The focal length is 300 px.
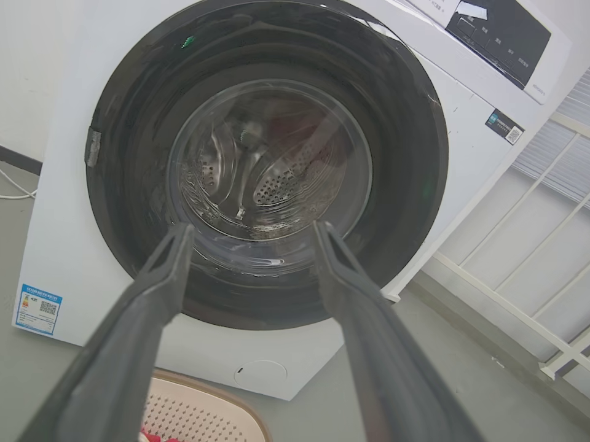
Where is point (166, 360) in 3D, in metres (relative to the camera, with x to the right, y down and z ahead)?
(-0.262, 0.285, 0.595)

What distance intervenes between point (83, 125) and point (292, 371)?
24.02 inches

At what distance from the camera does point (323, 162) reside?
1.597ft

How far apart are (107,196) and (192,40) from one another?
0.750 ft

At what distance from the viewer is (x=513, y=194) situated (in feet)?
5.746

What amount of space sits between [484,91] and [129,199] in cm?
51.5

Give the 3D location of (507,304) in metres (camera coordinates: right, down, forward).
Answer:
(1.193, 0.475, 1.851)

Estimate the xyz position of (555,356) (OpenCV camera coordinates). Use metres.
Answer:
(1.390, 0.729, 1.747)

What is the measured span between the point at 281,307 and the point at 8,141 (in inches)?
41.37

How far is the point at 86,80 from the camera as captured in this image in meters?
0.338

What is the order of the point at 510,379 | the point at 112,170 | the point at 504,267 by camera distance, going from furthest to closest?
1. the point at 504,267
2. the point at 510,379
3. the point at 112,170

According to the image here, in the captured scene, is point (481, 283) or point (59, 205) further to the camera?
point (481, 283)

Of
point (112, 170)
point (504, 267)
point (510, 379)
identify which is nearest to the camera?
point (112, 170)

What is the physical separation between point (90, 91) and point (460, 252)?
2028 millimetres

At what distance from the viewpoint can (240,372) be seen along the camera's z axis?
2.118 ft

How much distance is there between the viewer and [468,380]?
1.328m

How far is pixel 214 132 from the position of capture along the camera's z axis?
1.425 ft

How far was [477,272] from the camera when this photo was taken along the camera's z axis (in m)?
1.906

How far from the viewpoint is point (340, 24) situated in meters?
0.335

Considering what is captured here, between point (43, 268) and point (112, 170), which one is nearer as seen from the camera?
point (112, 170)

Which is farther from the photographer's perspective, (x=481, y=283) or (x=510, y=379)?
(x=481, y=283)

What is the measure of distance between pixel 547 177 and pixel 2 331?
7.397 feet

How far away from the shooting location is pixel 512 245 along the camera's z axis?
180.4 cm
